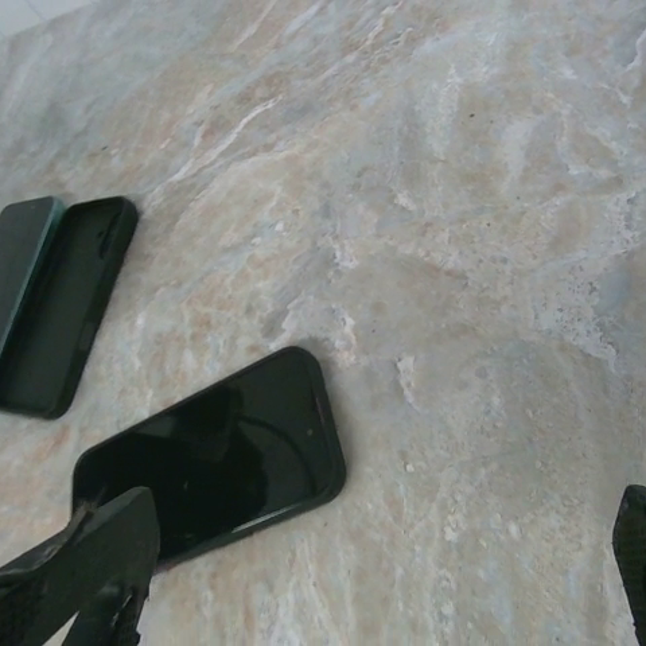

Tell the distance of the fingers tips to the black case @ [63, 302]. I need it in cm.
Roughly 32.4cm
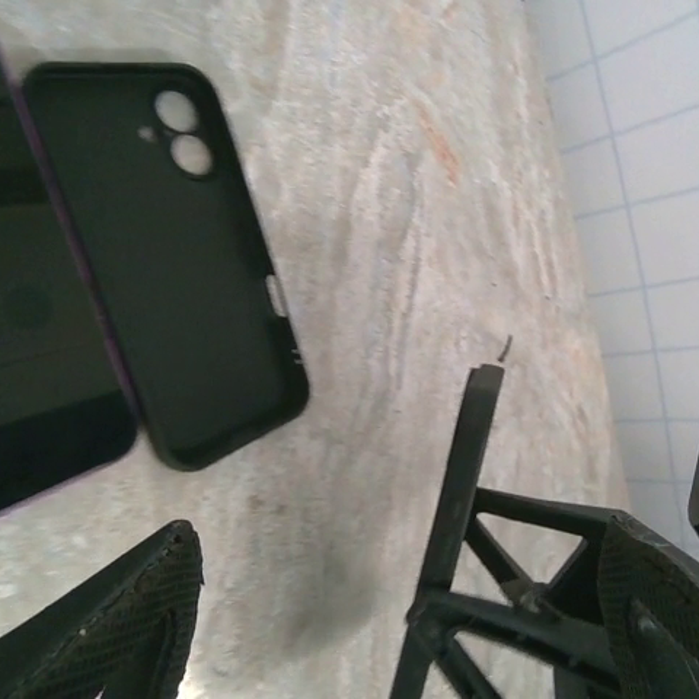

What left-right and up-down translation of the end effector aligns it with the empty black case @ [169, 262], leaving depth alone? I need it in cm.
Left 8.8cm / up 0.3cm
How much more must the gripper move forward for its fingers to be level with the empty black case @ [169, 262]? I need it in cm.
Roughly 14.0cm
